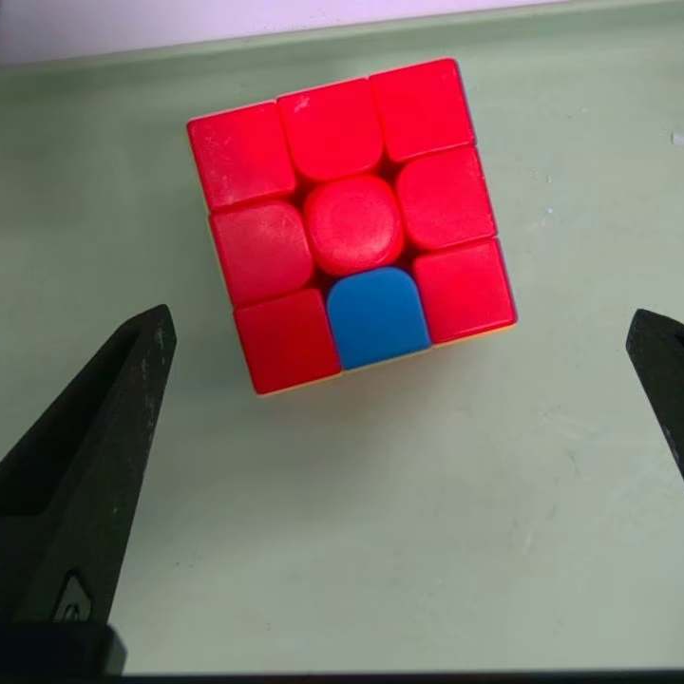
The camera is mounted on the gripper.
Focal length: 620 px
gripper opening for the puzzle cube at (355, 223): 5.5 cm
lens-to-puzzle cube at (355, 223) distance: 12.0 cm
